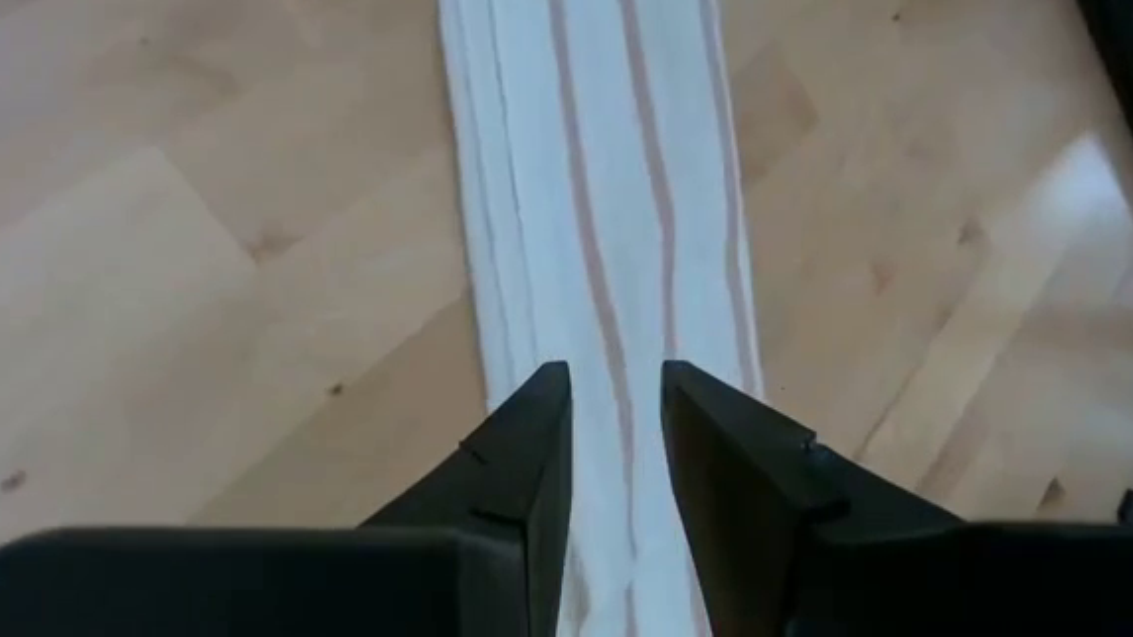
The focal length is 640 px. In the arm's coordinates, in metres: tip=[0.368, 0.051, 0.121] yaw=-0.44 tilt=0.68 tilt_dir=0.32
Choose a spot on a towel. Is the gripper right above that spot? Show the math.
Towel: at (608, 163)
Where the gripper would land: (402, 375)
Gap right in the picture ≈ 0.081 m
Gap up in the picture ≈ 0.082 m
Picture right, in the arm's axes = (cos(yaw), sin(yaw)) = (cos(-0.44), sin(-0.44)) = (0.905, -0.426)
Picture up, in the arm's axes = (-sin(yaw), cos(yaw)) = (0.426, 0.905)
Move = gap right · picture right + gap up · picture up = 0.081 · (0.905, -0.426) + 0.082 · (0.426, 0.905) = (0.108, 0.040) m
Target = tip + move = (0.368, 0.051) + (0.108, 0.040) = (0.476, 0.091) m
Length of the move = √(0.108² + 0.040²) = 0.115 m
Lined up (within 0.02 m)? 0.115 ≥ 0.02, so no
